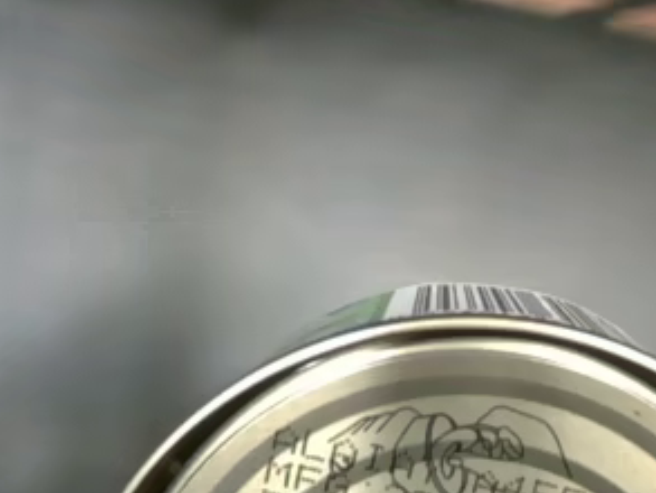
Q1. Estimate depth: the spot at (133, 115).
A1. It's about 18cm away.

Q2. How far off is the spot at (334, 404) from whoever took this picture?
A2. About 7cm from the camera.

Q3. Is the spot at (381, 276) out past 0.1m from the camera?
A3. yes

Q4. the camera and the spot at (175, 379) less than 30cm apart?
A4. yes

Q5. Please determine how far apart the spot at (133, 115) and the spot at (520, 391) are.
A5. 14cm

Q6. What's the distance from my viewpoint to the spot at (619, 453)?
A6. The spot at (619, 453) sits about 6cm away.

